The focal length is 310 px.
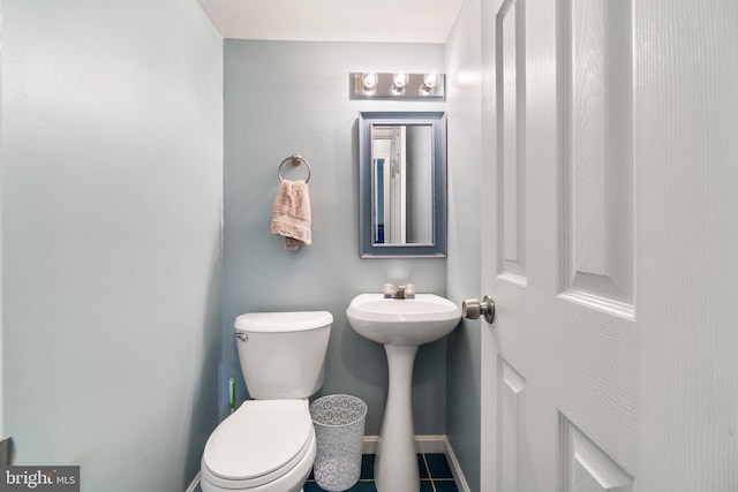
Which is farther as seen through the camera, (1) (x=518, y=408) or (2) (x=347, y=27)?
(2) (x=347, y=27)

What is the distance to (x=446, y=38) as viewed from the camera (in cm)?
165

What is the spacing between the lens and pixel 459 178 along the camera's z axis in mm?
1453

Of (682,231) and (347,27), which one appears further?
(347,27)

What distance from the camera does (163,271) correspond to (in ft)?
3.69

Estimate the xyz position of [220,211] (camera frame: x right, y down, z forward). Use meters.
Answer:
(-0.78, -0.18, 1.62)

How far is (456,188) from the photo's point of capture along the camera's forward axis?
151 cm

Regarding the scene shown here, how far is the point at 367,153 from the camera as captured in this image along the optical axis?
65.6 inches

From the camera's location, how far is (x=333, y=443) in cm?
143

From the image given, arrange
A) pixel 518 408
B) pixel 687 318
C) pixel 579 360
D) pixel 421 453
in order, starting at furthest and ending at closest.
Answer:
pixel 421 453 > pixel 518 408 > pixel 579 360 > pixel 687 318

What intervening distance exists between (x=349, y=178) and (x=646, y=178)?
1.47m

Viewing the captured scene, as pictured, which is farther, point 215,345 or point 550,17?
point 215,345

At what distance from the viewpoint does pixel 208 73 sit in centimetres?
147

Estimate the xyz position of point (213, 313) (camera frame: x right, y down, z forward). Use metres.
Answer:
(-0.77, 0.34, 1.55)

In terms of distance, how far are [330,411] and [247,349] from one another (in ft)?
1.81

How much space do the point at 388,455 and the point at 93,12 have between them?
6.10 ft

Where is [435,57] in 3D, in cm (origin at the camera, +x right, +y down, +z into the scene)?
(36, -103, 169)

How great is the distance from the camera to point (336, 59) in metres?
1.67

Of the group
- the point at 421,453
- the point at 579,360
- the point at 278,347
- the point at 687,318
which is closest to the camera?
the point at 687,318

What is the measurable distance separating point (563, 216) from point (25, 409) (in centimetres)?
110

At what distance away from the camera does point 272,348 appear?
142 centimetres

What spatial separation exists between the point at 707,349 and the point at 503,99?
1.78 ft

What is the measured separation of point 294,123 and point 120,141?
2.92 ft
